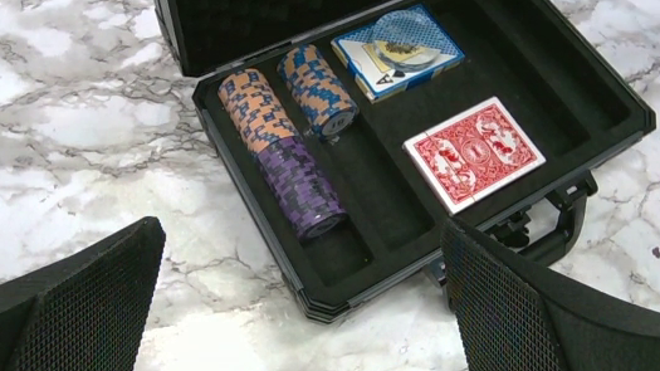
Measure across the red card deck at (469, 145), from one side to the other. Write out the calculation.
Real span ≈ 6.5 cm
Edges: (453, 117), (495, 190)
Span in pixels = √((495 - 453)² + (190 - 117)²) = 84 px
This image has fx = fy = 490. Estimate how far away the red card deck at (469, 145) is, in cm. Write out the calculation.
Distance = focal length × real span / span in pixels = 490 × 6.5 / 84 = 37.9 cm
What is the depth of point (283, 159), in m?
0.35
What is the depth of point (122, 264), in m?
0.12
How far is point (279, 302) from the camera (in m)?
0.38
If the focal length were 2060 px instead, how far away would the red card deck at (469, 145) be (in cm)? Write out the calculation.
Distance = focal length × real span / span in pixels = 2060 × 6.5 / 84 = 159.4 cm
